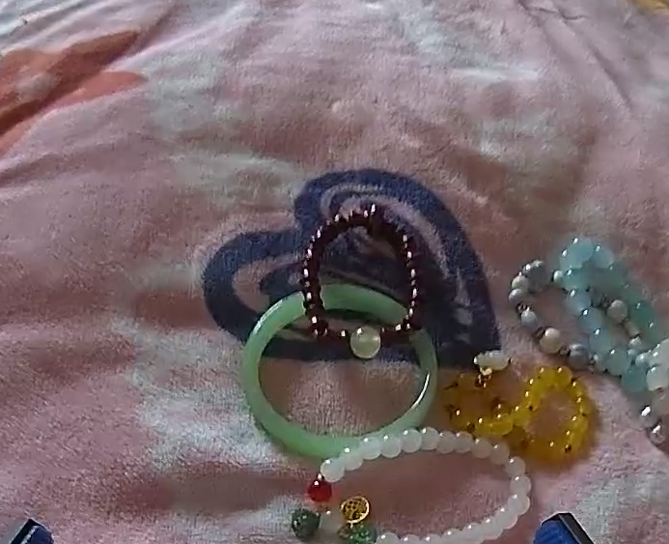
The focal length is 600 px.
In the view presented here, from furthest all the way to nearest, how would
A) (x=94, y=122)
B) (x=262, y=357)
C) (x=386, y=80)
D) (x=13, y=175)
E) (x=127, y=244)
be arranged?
1. (x=386, y=80)
2. (x=94, y=122)
3. (x=13, y=175)
4. (x=127, y=244)
5. (x=262, y=357)

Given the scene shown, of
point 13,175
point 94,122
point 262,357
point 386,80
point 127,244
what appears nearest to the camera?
point 262,357

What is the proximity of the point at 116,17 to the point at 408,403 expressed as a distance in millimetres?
390

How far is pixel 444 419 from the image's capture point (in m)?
0.213

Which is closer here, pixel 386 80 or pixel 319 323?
pixel 319 323

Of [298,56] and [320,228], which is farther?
[298,56]

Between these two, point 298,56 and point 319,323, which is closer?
point 319,323

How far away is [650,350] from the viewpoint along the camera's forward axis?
0.788 feet

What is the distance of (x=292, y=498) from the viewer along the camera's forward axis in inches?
7.44

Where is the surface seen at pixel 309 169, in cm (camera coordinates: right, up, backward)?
(-1.2, 5.1, -29.4)

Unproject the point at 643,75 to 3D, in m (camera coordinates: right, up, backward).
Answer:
(0.233, 0.156, -0.392)

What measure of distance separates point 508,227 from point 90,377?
19.9 centimetres

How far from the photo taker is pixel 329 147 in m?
0.305

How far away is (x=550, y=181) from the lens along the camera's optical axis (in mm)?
295

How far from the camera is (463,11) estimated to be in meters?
0.442

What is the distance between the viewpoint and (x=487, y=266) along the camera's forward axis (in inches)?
10.32

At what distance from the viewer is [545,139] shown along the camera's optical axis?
0.314m

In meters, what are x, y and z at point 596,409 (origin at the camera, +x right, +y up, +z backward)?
(0.107, -0.052, -0.220)

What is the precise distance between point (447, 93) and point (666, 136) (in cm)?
14.2

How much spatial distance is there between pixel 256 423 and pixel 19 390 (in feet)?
0.319

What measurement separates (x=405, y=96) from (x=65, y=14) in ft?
1.023

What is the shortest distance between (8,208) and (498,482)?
0.859 ft

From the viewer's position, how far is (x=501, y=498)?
19.1 centimetres
